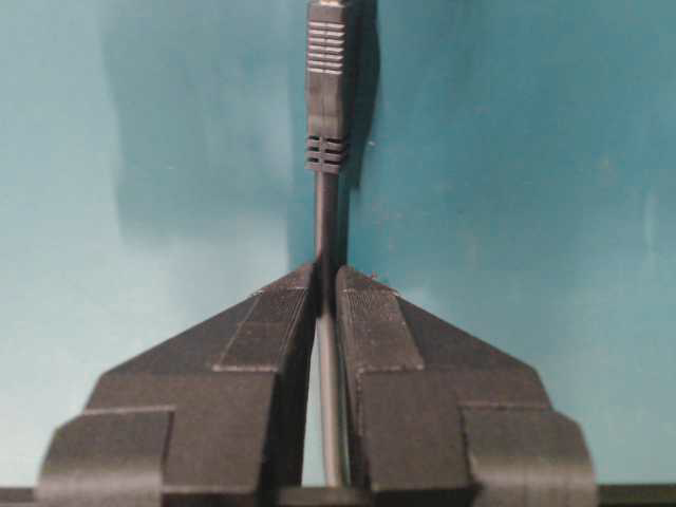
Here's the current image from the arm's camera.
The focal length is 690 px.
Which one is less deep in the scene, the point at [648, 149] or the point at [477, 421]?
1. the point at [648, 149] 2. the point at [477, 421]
2

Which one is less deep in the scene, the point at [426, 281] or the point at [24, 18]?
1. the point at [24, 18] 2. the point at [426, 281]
1

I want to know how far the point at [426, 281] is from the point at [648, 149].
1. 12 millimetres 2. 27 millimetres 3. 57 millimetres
3

